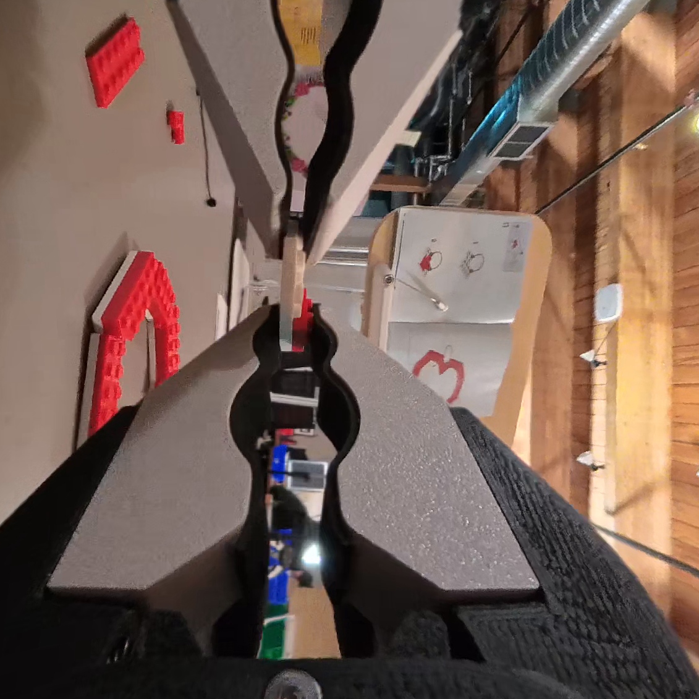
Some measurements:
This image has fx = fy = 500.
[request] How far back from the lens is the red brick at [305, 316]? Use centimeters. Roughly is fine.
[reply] roughly 13 cm
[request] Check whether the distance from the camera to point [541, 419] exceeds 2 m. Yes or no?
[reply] yes
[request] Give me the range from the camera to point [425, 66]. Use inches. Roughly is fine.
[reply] roughly 4 in
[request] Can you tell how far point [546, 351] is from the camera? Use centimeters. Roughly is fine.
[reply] roughly 489 cm
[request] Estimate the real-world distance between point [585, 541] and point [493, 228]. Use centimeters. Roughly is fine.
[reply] roughly 55 cm
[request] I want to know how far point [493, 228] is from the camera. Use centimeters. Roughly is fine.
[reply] roughly 59 cm
